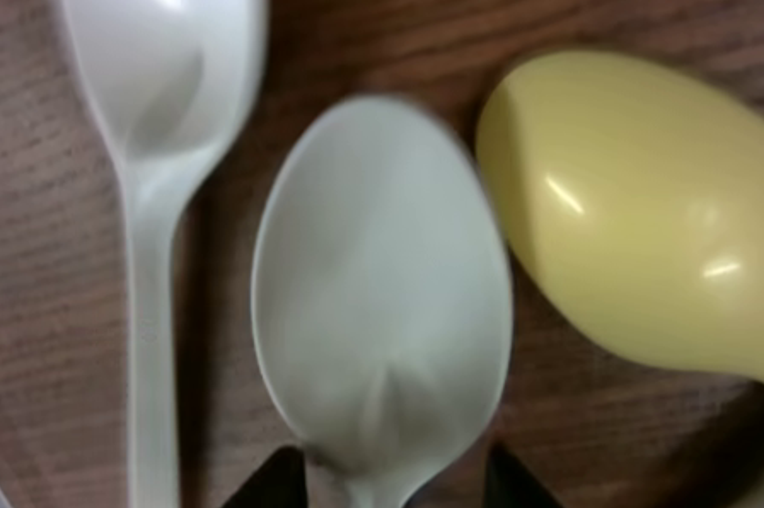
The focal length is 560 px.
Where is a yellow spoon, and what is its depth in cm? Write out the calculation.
Pixel: (662, 203)
Opposite edges: (648, 364), (747, 108)
Size in pixels = sqrt((747 - 648)^2 + (364 - 108)^2) = 274 px
Real size: about 3.6 cm
Distance = focal length * real size / size in pixels = 560 * 3.6 / 274 = 7.4 cm
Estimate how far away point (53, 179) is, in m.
0.089
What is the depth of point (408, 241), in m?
0.077
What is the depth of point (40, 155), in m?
0.088
